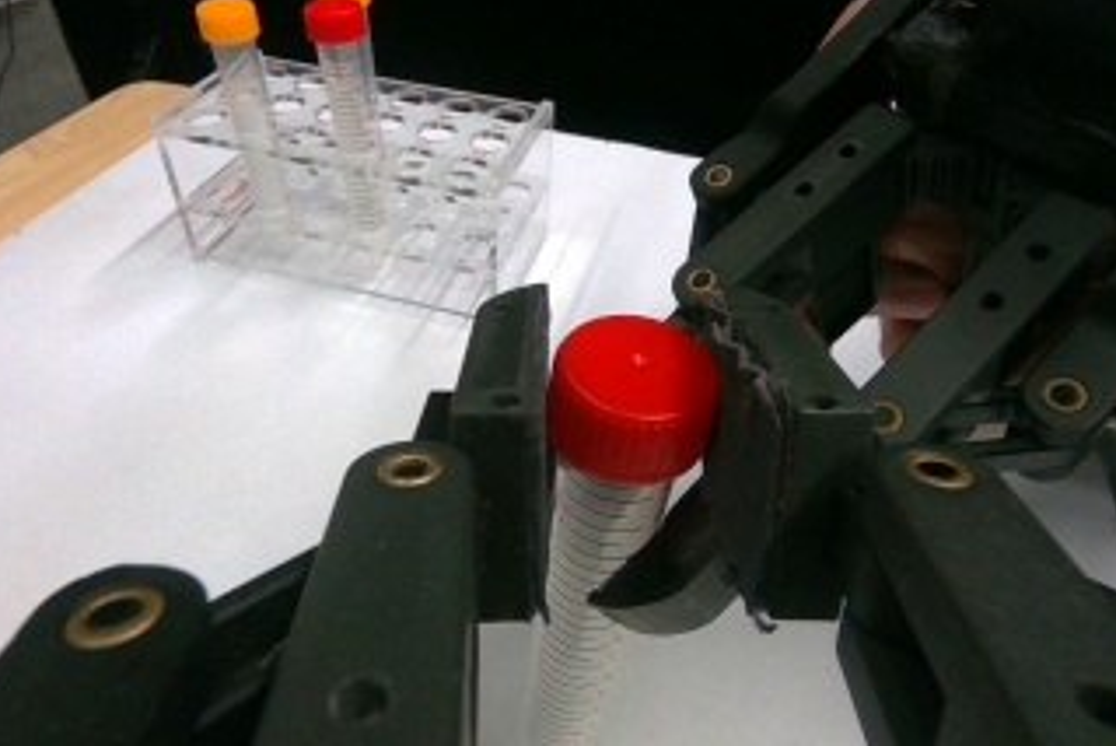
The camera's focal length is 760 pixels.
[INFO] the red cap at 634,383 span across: 2.0 cm
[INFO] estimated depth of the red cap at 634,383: 9.4 cm
